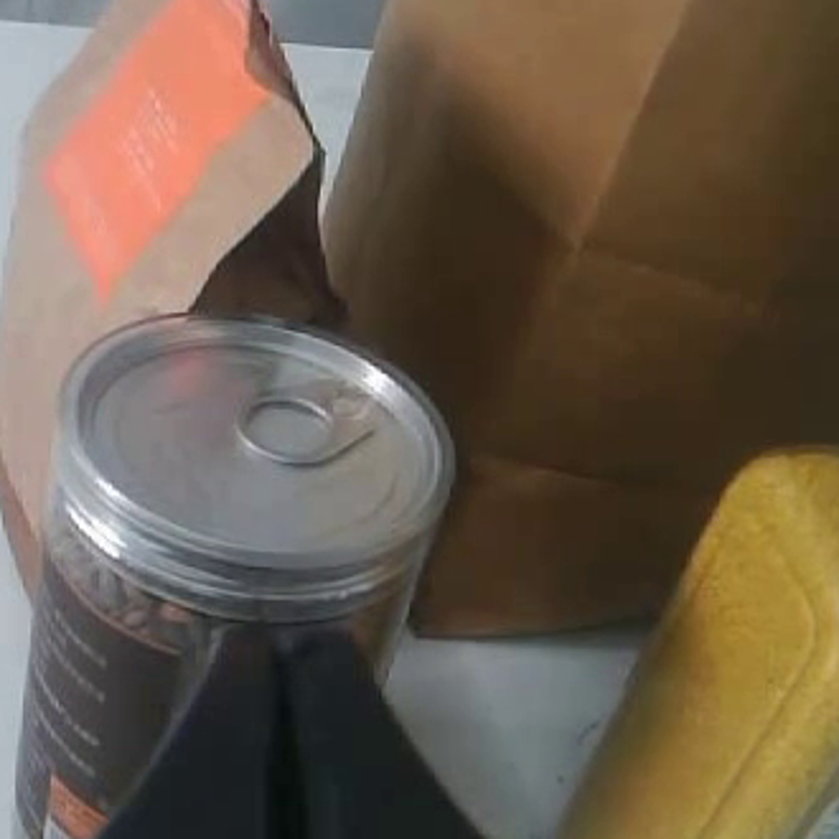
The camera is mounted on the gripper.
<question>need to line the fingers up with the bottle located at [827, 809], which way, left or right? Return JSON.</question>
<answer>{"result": "right"}</answer>
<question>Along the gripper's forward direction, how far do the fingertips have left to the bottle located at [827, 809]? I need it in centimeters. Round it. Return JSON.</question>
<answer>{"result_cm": 8}</answer>
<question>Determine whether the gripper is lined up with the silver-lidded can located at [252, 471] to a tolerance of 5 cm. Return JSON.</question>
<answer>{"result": true}</answer>
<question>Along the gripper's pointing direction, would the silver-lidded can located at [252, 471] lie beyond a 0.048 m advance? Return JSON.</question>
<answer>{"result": true}</answer>
